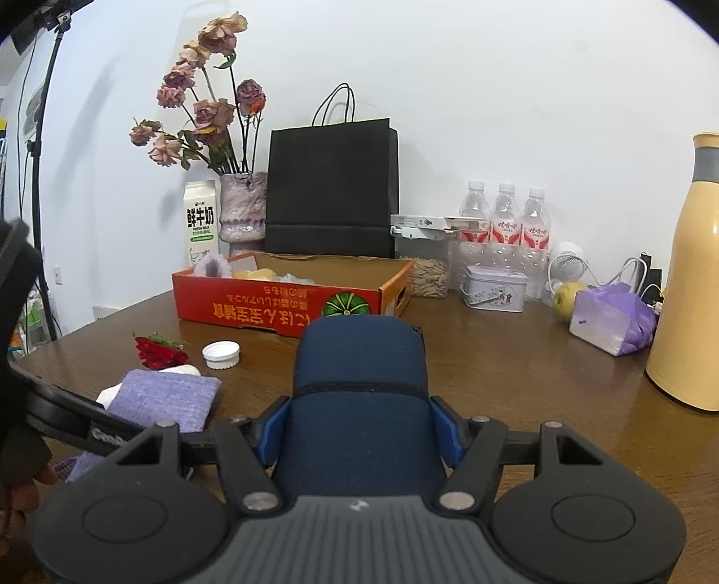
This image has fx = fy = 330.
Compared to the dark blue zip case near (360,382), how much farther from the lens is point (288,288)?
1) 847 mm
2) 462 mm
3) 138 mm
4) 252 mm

4) 252 mm

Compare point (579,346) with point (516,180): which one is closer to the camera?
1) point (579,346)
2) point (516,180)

1) point (579,346)

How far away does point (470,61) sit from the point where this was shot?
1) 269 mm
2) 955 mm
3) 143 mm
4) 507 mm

4) 507 mm

